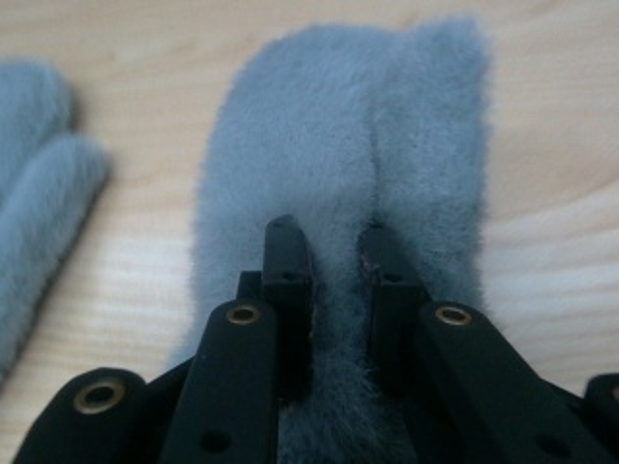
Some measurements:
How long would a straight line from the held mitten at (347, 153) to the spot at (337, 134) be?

0.8 cm

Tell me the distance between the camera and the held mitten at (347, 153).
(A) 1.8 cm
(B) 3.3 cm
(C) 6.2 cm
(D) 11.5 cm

D

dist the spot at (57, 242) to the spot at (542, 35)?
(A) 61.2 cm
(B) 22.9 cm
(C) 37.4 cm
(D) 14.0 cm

B

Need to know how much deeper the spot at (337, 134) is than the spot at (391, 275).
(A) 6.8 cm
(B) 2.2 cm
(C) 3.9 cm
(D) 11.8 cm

C

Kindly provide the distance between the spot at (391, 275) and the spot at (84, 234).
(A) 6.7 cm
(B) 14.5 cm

B

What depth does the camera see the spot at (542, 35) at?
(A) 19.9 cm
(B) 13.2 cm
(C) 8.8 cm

A

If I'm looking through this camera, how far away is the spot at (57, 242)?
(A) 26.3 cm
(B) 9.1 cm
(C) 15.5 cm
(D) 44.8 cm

C

